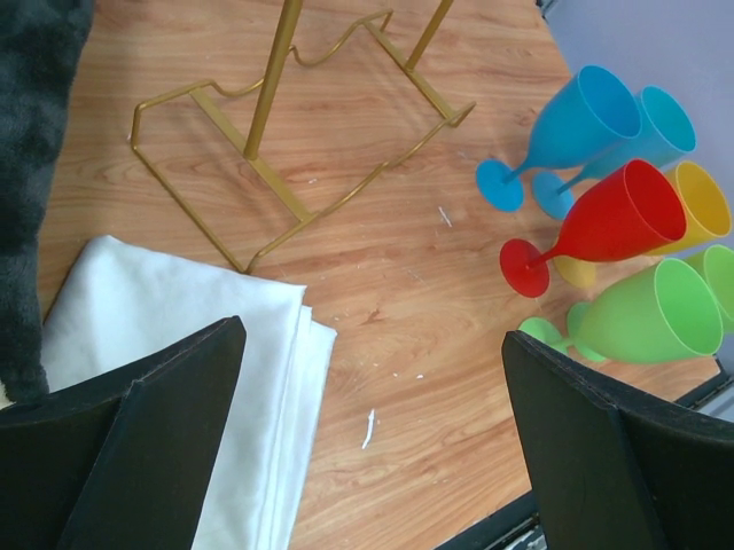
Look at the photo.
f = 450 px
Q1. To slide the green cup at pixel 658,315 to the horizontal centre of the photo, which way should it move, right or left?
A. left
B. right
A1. A. left

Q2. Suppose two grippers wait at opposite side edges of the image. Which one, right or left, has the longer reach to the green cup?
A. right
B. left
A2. B. left

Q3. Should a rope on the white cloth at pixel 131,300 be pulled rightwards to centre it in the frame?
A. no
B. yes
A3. B. yes

